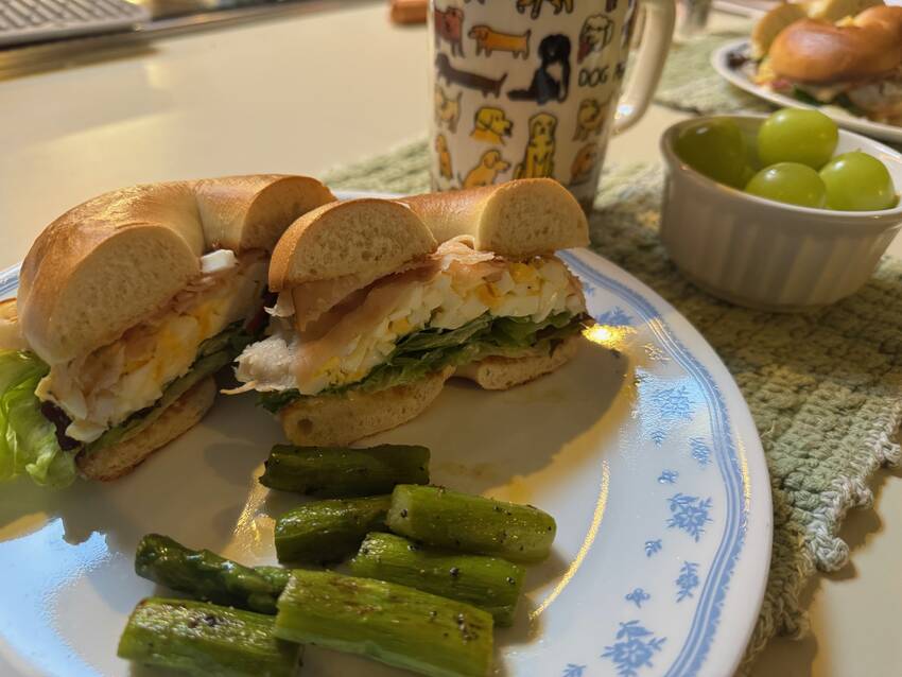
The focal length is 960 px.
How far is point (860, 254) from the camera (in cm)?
28.7
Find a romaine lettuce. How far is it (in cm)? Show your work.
Pixel: (451, 351)
Edges: (260, 402), (582, 316)
Span in pixels = √((582 - 260)² + (402 - 316)²) = 333 px
Actual span ≈ 9.4 cm
Distance from the camera = focal length · actual span / span in pixels = 960 · 9.4 / 333 = 27.1 cm
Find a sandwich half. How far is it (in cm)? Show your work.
Pixel: (414, 307)
Edges: (239, 380), (586, 233)
Span in pixels = √((586 - 239)² + (380 - 233)²) = 377 px
Actual span ≈ 10.2 cm
Distance from the camera = focal length · actual span / span in pixels = 960 · 10.2 / 377 = 26.0 cm
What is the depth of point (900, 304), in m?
0.312
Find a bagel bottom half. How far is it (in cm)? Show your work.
Pixel: (358, 412)
Edges: (285, 429), (440, 391)
Span in pixels = √((440 - 285)² + (429 - 391)²) = 160 px
Actual span ≈ 4.3 cm
Distance from the camera = focal length · actual span / span in pixels = 960 · 4.3 / 160 = 25.8 cm
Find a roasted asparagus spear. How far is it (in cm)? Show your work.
Pixel: (443, 574)
Edges: (360, 551), (519, 593)
Span in pixels = √((519 - 360)² + (593 - 551)²) = 164 px
Actual span ≈ 3.7 cm
Distance from the camera = focal length · actual span / span in pixels = 960 · 3.7 / 164 = 21.7 cm
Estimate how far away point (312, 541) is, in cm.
22.1
